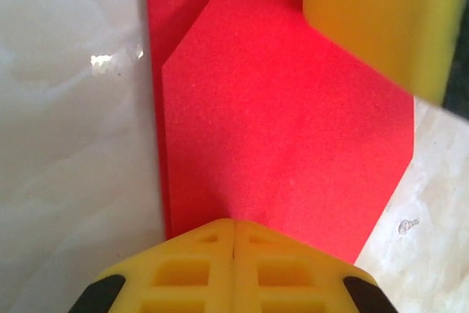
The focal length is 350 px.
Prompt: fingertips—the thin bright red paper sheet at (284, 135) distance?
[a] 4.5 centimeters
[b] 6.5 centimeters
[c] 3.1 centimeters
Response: [c] 3.1 centimeters

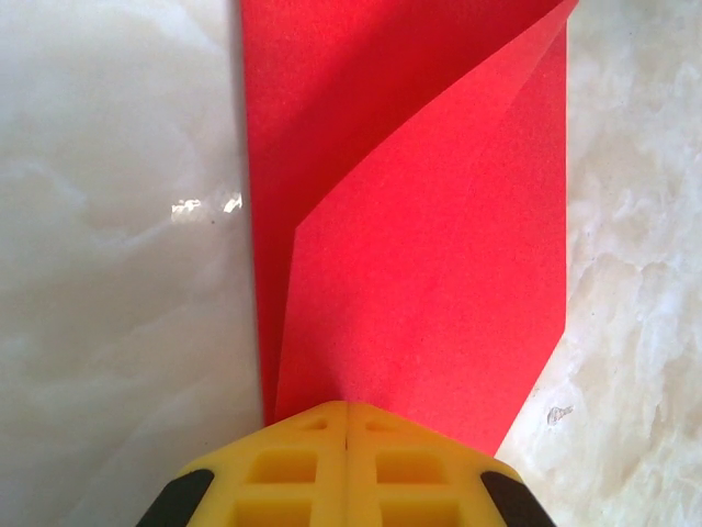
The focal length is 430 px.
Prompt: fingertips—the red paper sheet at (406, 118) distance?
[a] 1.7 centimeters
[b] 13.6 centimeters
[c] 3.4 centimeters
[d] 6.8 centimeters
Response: [d] 6.8 centimeters

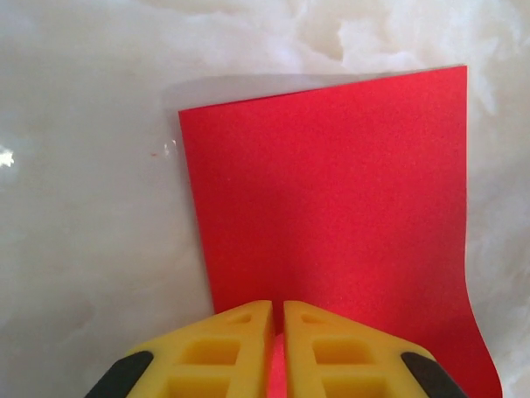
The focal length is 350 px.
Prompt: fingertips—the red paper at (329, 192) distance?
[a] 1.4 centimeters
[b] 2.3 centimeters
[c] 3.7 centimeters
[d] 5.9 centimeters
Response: [c] 3.7 centimeters

